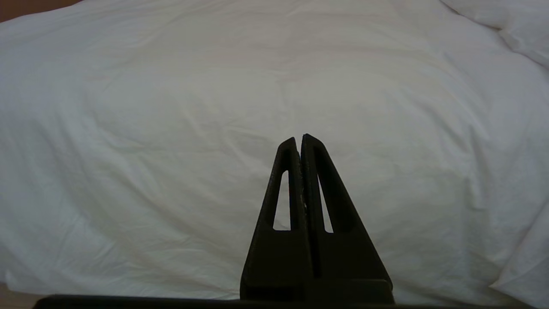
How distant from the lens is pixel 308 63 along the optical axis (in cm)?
48.7

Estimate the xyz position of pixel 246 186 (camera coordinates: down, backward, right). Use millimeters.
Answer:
(44, -421, -45)

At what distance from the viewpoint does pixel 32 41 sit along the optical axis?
554mm

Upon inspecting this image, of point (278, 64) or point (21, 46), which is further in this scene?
point (21, 46)

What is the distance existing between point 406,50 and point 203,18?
0.478 meters

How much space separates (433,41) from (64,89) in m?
0.694

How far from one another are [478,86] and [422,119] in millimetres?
120

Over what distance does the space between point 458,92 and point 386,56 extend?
0.457 feet

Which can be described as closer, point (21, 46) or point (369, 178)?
point (369, 178)

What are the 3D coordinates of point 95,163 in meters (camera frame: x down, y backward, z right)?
(0.011, -0.430, -0.282)

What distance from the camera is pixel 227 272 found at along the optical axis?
501mm

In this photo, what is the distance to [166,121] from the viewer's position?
425 millimetres

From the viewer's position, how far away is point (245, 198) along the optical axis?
426 millimetres

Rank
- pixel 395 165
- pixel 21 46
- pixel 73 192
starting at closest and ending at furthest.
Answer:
pixel 395 165 < pixel 73 192 < pixel 21 46

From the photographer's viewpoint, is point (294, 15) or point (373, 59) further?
point (294, 15)

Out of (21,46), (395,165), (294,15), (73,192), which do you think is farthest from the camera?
(294,15)

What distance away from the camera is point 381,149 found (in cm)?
40.6

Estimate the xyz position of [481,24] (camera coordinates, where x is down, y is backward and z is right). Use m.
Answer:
(-0.311, -0.654, 0.479)

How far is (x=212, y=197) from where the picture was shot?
1.406ft

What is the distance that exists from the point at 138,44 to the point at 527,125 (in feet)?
2.204

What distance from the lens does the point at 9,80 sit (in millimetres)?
450

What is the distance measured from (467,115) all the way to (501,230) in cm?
18.1

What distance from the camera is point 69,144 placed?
42.8 centimetres
